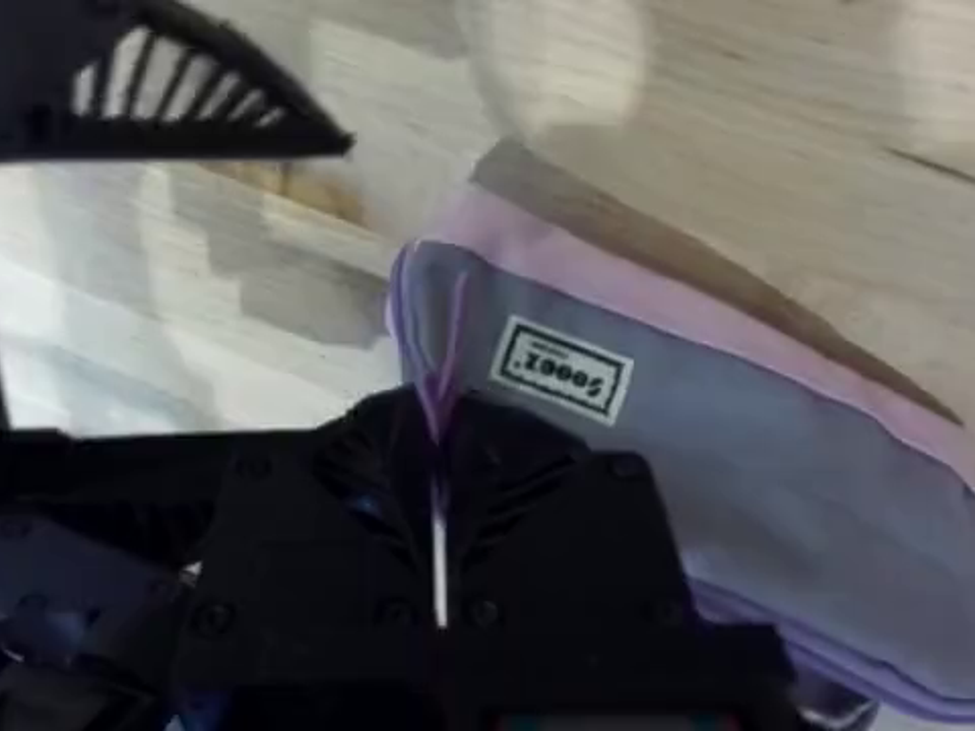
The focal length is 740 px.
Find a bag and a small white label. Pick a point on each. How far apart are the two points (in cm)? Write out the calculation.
Bag: at (809, 455), depth ≈ 22.4 cm
Small white label: at (551, 366), depth ≈ 22.0 cm
Gap across the image ≈ 8.3 cm
Depth gap = 22.4 − 22.0 = 0.4 cm
Distance = √(gap across the image² + depth gap²) = √(8.3² + 0.4²) = 8.3 cm
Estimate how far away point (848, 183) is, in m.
0.234
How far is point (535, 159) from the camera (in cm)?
26.3
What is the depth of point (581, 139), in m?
0.254
